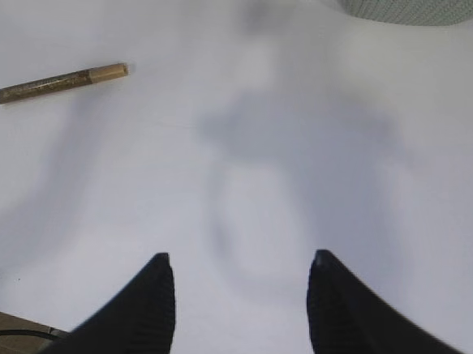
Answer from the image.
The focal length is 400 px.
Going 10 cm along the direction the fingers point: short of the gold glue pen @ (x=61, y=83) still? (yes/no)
yes

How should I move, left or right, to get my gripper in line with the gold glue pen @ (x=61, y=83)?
left

